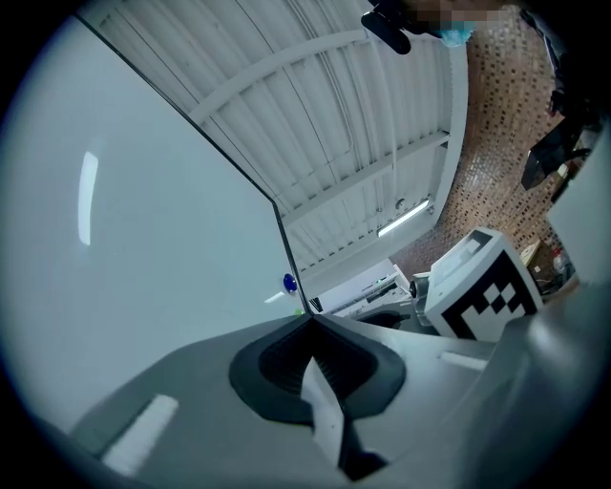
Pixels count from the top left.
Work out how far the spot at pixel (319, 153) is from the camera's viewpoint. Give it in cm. 146.9 cm.
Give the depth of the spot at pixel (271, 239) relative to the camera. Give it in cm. 27.6 cm.
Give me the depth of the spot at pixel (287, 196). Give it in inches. 69.8 in.
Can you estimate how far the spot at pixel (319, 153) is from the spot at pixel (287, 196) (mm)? 642 mm.
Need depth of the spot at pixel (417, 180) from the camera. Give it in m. 2.229 m.
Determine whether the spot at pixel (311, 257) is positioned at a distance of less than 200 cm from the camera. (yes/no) No.
